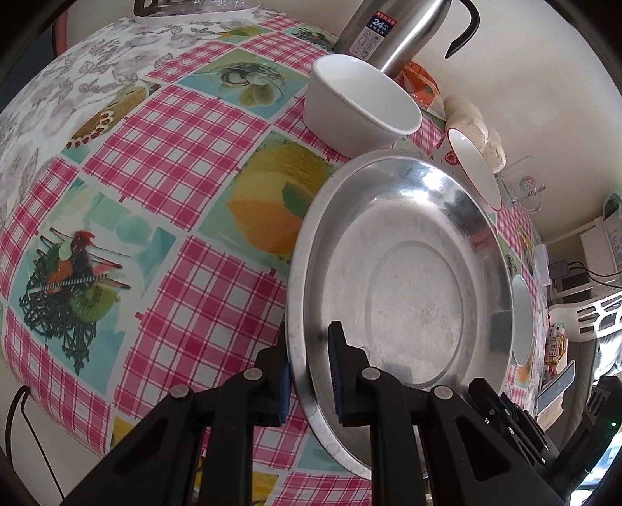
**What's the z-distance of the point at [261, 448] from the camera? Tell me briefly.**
Seen from the camera, the point at [261, 448] lies at a depth of 11.9 centimeters.

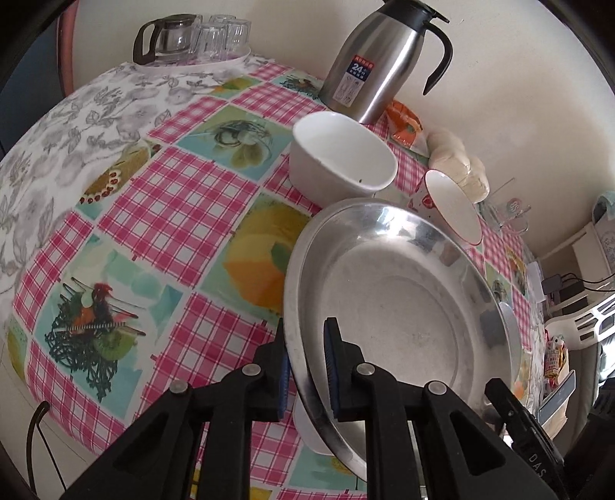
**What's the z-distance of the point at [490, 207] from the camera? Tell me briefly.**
Seen from the camera, the point at [490, 207] lies at a depth of 40.5 centimeters.

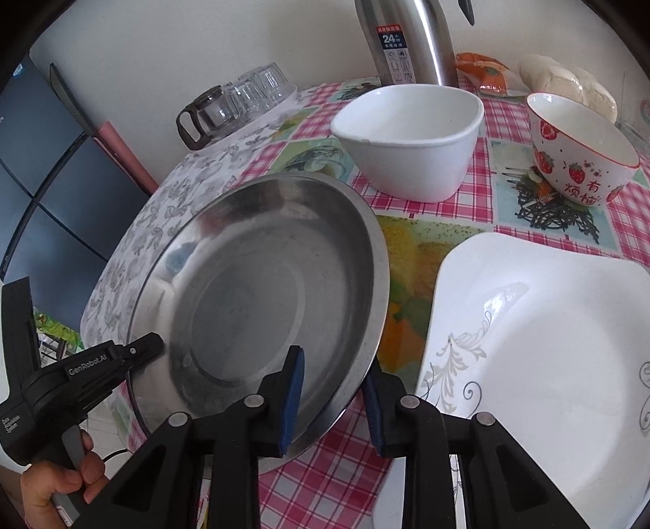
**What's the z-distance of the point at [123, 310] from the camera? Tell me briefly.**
Seen from the camera, the point at [123, 310] lies at a depth of 27.0 centimeters.

